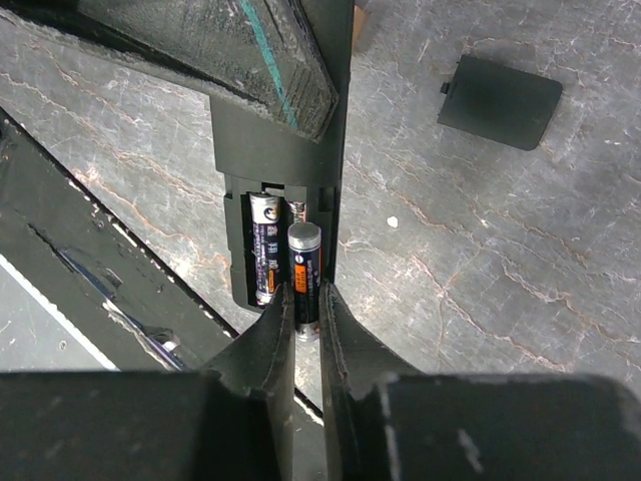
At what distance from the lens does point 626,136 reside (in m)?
0.230

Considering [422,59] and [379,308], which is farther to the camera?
[379,308]

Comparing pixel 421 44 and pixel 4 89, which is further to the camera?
pixel 4 89

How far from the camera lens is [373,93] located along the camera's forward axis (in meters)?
0.261

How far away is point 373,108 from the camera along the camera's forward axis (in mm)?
264

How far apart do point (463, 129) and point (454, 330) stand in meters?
0.129

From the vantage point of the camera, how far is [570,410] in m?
0.032

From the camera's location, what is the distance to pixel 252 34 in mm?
99

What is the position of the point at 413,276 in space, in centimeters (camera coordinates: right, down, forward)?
(6.1, 2.3, 28.6)

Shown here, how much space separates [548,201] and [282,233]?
18.2cm

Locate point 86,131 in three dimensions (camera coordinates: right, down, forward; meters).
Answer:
(-0.181, -0.084, 0.330)

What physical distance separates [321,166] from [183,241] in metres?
0.235

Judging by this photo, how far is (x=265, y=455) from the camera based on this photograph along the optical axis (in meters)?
0.059

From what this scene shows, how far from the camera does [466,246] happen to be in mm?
270

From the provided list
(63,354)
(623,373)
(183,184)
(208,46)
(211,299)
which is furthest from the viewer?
(63,354)

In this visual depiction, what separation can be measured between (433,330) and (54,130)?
0.327 m

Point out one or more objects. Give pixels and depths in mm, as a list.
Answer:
- matte black cover [499, 101]: 239 mm
- remote control [275, 149]: 121 mm

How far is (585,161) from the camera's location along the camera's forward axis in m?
0.239
